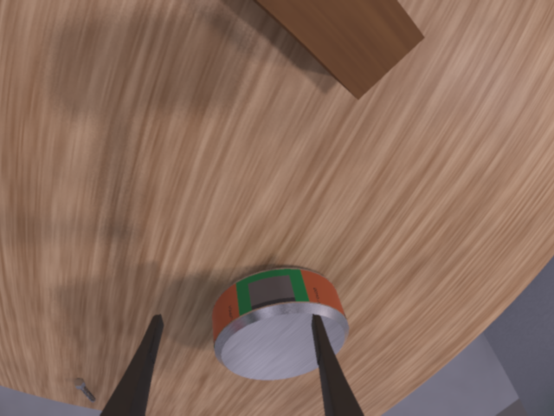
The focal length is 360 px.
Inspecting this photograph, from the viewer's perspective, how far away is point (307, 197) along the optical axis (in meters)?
0.190

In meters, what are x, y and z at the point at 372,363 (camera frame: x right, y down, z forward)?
(0.092, 0.148, 0.318)

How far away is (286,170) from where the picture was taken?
17.8cm

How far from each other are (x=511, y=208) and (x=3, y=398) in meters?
2.572

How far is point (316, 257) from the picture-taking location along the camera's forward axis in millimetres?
217

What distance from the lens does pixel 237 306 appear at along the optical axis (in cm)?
19.8

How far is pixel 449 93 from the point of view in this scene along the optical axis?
0.544ft

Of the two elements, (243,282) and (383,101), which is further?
(243,282)

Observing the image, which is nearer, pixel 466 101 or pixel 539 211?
pixel 466 101

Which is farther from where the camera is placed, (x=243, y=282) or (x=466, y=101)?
(x=243, y=282)

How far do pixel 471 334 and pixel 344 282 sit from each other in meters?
0.203

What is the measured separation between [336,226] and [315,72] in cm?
9.0

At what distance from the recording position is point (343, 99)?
160 millimetres

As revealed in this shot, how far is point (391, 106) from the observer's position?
0.544 ft

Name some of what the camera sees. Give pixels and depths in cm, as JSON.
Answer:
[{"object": "bolt", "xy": [82, 386], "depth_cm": 26.0}, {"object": "block", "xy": [349, 35], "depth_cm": 11.3}, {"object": "can", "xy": [275, 322], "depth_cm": 19.2}]

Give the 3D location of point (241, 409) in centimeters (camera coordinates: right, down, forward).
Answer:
(-3.6, 20.8, 33.5)

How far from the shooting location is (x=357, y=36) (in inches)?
4.45

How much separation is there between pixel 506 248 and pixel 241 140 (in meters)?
0.229
